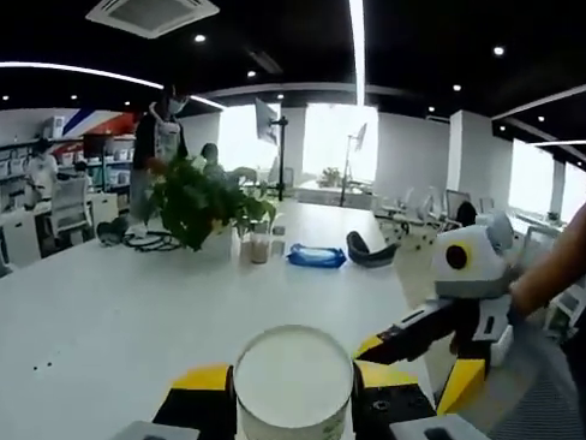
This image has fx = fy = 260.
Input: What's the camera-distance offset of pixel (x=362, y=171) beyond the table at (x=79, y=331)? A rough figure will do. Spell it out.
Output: sixteen feet
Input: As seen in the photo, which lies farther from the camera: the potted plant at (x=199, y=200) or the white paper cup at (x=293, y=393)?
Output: the potted plant
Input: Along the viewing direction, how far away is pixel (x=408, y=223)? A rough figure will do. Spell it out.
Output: thirteen feet
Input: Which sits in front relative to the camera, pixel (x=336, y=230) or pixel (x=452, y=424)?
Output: pixel (x=452, y=424)
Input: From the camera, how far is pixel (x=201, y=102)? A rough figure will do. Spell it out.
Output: nineteen feet
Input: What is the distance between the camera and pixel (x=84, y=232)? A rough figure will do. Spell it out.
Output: seven feet
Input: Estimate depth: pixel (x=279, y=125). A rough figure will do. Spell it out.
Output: eight feet
